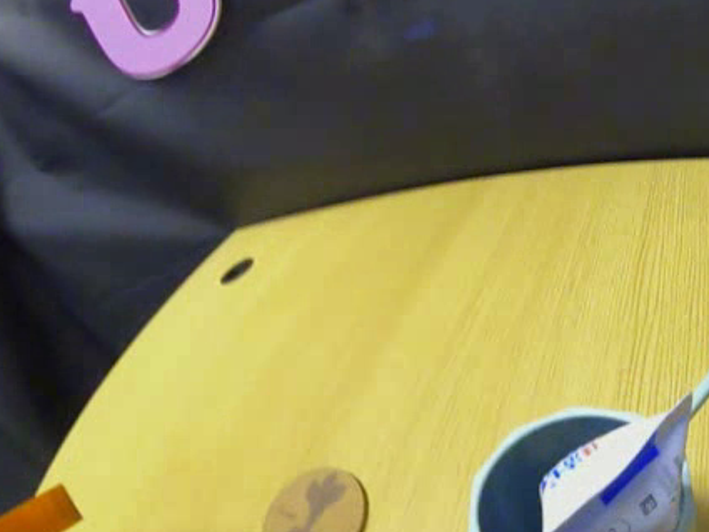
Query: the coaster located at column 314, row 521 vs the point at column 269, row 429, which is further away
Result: The point at column 269, row 429
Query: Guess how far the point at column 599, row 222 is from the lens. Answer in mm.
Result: About 435 mm
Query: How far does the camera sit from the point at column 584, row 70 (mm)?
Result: About 495 mm
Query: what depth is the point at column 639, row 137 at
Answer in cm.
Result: About 50.3 cm
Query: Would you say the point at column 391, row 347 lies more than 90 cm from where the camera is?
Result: No
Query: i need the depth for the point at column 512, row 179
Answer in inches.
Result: About 23.6 in
